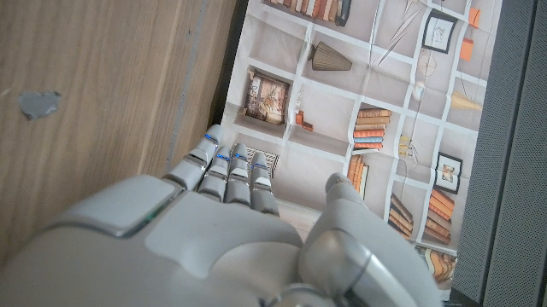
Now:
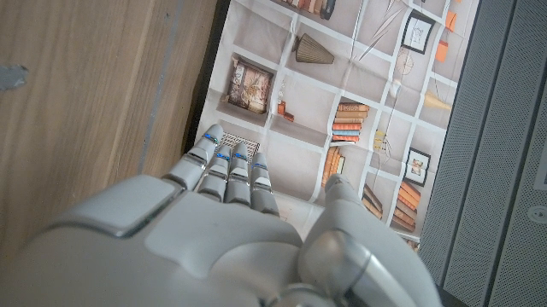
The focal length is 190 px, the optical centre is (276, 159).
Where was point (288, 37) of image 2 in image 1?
[303, 47]
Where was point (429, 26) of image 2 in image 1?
[451, 24]
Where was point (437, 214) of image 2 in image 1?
[468, 222]
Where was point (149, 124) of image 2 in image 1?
[172, 141]
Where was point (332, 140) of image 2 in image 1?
[354, 148]
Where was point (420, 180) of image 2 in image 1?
[453, 187]
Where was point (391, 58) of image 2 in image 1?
[412, 60]
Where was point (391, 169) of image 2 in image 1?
[419, 176]
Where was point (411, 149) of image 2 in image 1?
[440, 154]
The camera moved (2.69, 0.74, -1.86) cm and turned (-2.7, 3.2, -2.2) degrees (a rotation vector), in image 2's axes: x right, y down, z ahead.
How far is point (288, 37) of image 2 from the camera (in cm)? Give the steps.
Same point in image 1: (303, 47)
Lens distortion: small, but non-square pixels can throw off triangulation
Depth by eye ≈ 57.7 cm
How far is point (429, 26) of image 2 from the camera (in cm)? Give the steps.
Same point in image 1: (451, 24)
Lens distortion: small, but non-square pixels can throw off triangulation
Depth by eye ≈ 65.4 cm
